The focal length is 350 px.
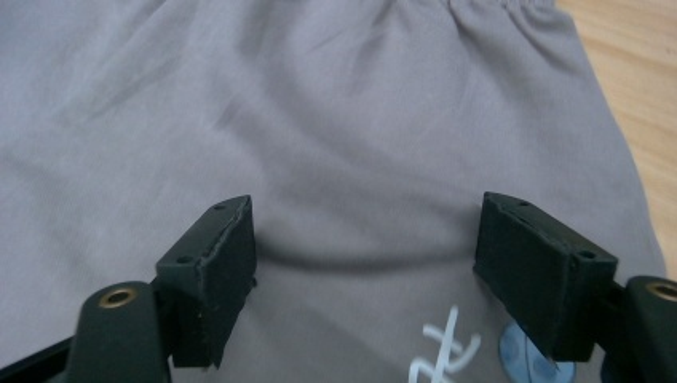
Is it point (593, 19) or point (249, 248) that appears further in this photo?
point (593, 19)

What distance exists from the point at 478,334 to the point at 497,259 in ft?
0.084

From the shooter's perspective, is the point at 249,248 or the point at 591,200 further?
the point at 591,200

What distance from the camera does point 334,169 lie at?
12.1 cm

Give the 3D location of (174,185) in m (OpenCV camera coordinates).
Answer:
(-0.052, -0.002, 0.111)

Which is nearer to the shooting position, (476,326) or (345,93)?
(476,326)

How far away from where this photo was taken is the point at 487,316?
0.298 feet

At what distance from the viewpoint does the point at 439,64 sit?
0.147 metres

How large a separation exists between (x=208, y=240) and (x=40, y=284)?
0.058 meters

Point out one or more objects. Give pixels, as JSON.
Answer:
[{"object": "gathered waistband", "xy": [487, 11]}]

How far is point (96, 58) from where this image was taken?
153 millimetres

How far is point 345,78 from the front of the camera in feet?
0.470

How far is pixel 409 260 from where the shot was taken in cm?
11.1

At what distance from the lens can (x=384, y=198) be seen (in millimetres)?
116

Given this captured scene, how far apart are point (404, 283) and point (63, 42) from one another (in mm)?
183

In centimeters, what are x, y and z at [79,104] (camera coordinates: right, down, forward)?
(-10.5, -3.5, 14.0)

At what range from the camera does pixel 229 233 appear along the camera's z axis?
77mm
